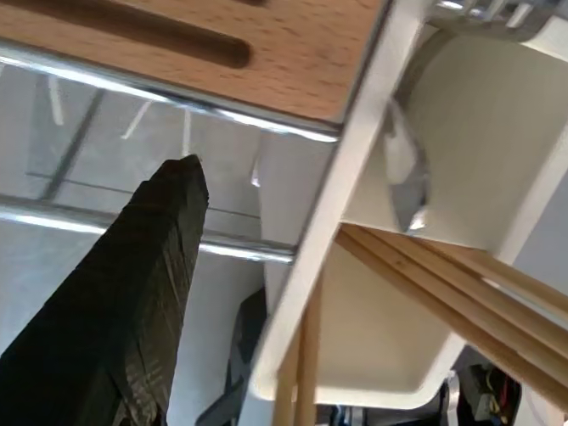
From this vantage point, how far off is the chopsticks near (506, 318)? Answer: 7.1 inches
Depth difference? pixel (194, 406) vs. pixel (430, 269). Answer: 34.3 inches
Roughly how much farther back than pixel (130, 280) is pixel (121, 46)? Answer: 2.4 inches
